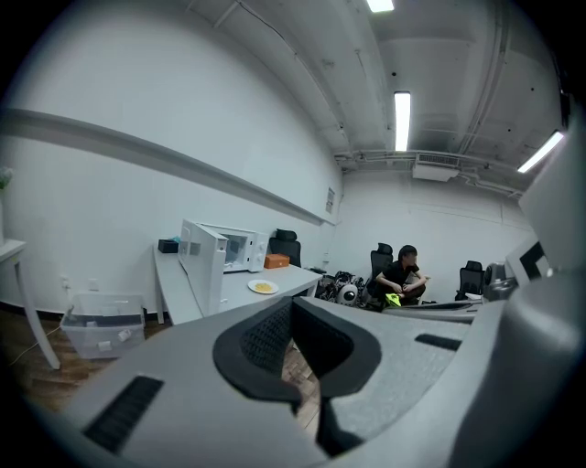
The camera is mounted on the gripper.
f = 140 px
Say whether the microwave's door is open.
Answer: Yes, it is open.
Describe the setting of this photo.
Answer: It is an indoor room with white walls, a wood-look floor, white tables, black office chairs and bright ceiling lights.
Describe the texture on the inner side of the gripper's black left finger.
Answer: It has a fine, mesh-like textured surface.
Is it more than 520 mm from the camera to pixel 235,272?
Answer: yep
